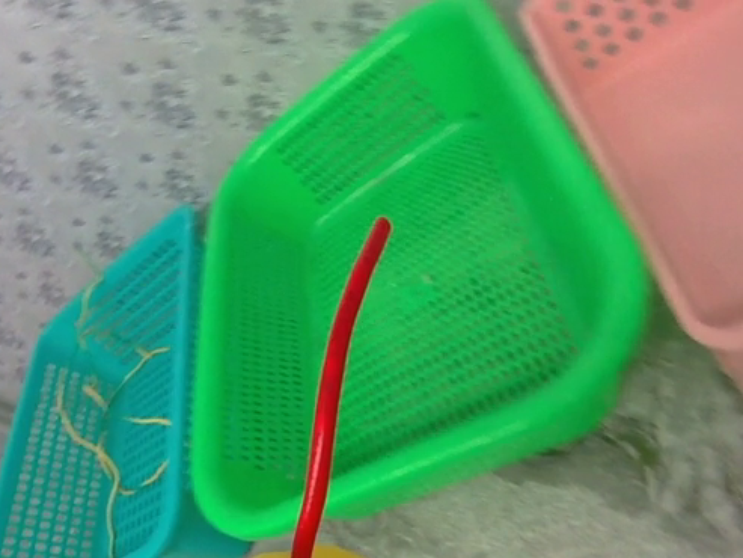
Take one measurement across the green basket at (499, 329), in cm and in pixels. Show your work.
Physical size ≈ 26.1 cm
Edge pixels: (196, 398), (593, 168)
Size in the image = √((593 - 196)² + (398 - 168)²) = 459 px
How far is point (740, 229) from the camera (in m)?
0.302
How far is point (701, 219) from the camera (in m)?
0.319
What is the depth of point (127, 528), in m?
0.551
